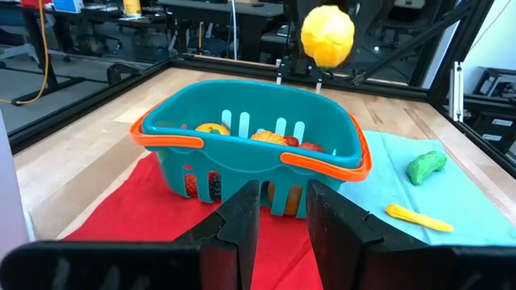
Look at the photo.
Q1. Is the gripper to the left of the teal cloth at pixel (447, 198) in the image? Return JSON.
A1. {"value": true}

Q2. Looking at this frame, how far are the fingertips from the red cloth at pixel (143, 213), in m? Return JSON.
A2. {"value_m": 0.217}

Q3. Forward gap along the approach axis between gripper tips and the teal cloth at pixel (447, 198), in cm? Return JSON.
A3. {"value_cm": 20.8}

